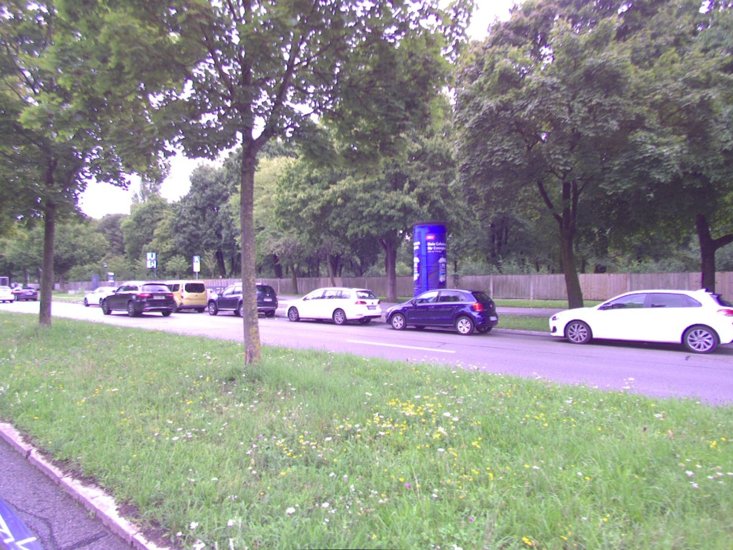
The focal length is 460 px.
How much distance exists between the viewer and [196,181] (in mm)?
62611

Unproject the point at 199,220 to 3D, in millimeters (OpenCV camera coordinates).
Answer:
(-23478, -7458, 63410)

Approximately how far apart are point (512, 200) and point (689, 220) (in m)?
7.26

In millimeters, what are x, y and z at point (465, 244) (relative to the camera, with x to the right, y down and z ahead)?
(8474, -2561, 39434)

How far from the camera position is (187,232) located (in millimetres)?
62422

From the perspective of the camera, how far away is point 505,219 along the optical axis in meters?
38.3

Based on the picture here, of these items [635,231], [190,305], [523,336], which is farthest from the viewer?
[190,305]

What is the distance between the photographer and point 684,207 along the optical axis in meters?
16.2

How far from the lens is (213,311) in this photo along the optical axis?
76.2 feet

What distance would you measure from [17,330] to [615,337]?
1583 cm

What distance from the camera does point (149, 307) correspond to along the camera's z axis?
19.6m

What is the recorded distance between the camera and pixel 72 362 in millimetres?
6998

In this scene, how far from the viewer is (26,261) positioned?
59.0 metres

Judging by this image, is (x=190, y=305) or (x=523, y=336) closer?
(x=523, y=336)

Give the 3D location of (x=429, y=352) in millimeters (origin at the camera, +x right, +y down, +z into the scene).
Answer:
(1393, 1657, 10157)

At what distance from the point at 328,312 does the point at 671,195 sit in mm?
12997

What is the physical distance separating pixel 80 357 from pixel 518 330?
41.6 feet

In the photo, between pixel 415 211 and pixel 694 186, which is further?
pixel 415 211

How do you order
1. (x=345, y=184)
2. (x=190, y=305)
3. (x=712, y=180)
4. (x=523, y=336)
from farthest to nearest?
(x=190, y=305), (x=345, y=184), (x=712, y=180), (x=523, y=336)

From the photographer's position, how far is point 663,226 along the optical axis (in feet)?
76.8

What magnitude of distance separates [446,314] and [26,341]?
11.2m

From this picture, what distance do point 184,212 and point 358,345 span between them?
5822 cm
